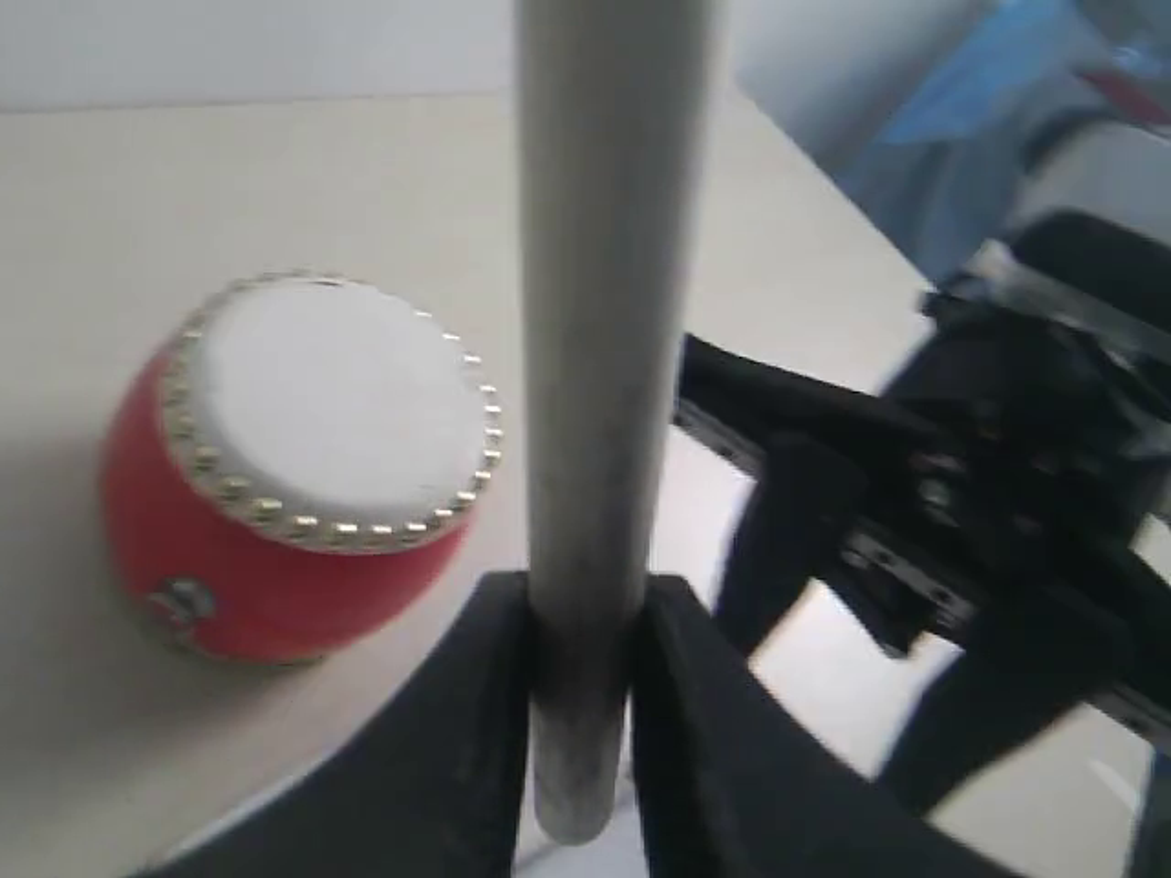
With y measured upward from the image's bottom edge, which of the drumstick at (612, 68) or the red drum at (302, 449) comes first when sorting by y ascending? The red drum.
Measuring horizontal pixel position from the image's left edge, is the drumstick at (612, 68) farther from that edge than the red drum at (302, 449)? Yes.
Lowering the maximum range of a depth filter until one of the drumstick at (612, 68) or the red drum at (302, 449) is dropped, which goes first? The red drum.
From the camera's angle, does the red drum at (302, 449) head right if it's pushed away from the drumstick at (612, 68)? No.
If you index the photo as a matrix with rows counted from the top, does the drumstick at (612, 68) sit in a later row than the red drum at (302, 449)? No.
